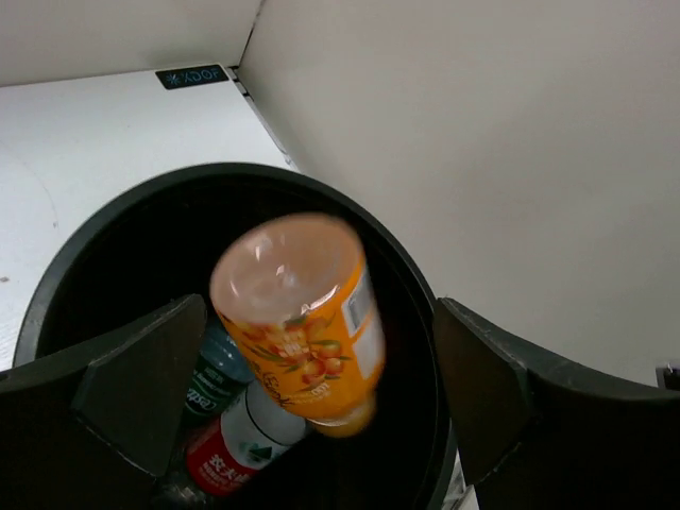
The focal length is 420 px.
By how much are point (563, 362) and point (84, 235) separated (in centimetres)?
22.7

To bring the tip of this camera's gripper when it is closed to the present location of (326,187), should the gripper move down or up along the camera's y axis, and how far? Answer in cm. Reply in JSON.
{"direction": "up", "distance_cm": 6.9}

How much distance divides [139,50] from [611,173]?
1.937 feet

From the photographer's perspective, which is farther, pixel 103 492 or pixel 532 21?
pixel 532 21

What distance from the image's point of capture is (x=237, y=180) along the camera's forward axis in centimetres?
28.0

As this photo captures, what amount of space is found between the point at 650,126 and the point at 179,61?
590 millimetres

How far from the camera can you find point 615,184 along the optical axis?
0.429 m

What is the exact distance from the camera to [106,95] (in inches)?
20.71

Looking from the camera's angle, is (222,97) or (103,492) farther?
(222,97)

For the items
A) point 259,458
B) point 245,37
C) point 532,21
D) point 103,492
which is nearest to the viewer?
point 103,492

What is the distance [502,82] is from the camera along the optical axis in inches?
18.31

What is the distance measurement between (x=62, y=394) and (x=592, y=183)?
50.7cm

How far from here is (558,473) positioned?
6.7cm

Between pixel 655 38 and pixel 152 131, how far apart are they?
54.7 centimetres

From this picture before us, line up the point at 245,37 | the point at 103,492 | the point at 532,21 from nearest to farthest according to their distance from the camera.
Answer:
the point at 103,492 → the point at 532,21 → the point at 245,37

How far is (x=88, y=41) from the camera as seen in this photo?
19.45 inches

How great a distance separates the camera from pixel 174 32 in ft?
1.833

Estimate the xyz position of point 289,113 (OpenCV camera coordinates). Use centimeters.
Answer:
(-7.0, -24.1, 68.8)

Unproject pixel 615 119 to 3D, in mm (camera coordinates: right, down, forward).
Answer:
(279, -137, 405)

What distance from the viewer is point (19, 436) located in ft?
0.210

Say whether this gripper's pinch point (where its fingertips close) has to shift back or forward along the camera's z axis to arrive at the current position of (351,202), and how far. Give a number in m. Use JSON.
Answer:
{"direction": "forward", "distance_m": 0.162}

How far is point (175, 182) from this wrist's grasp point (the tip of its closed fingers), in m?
0.155

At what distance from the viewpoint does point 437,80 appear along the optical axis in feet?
1.692

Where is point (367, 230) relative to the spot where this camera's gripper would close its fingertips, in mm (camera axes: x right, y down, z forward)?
(31, -38, 162)

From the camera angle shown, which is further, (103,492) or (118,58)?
(118,58)

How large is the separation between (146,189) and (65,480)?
19.9 cm

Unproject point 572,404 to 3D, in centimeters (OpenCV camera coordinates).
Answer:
(3.6, 2.2, 6.2)
